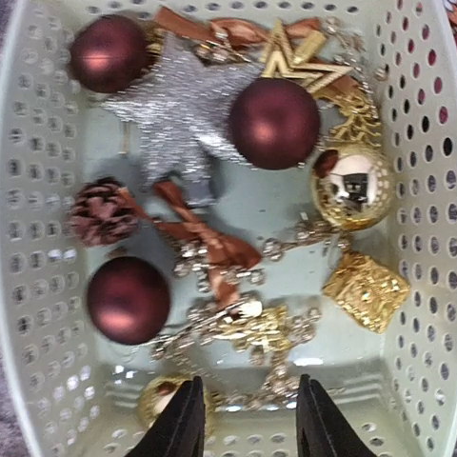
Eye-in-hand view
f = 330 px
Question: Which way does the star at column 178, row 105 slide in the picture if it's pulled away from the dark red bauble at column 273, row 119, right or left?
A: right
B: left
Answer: B

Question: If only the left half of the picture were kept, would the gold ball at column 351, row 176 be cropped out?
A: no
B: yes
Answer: B

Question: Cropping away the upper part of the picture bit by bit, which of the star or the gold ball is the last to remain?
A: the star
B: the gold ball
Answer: B

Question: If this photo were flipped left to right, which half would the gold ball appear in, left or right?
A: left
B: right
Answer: A

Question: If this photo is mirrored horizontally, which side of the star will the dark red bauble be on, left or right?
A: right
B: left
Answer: B

